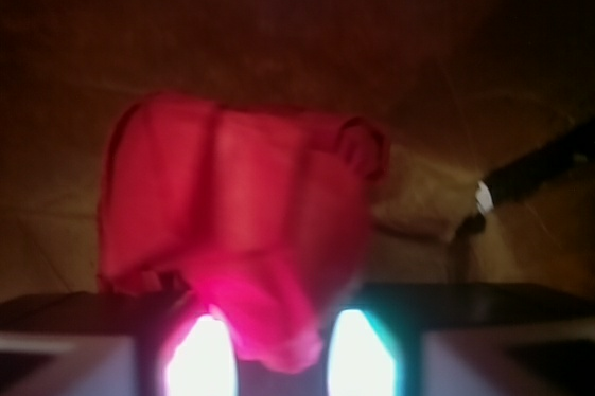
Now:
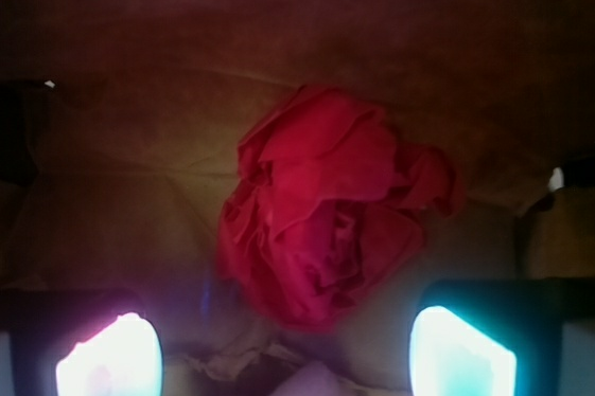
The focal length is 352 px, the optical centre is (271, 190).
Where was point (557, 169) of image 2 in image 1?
[482, 184]
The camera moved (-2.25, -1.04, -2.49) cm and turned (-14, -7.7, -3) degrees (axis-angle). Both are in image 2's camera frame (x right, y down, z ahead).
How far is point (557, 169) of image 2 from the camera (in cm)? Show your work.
Same point in image 1: (482, 184)
Lens distortion: too large to triangulate
Depth ≈ 9.4 cm
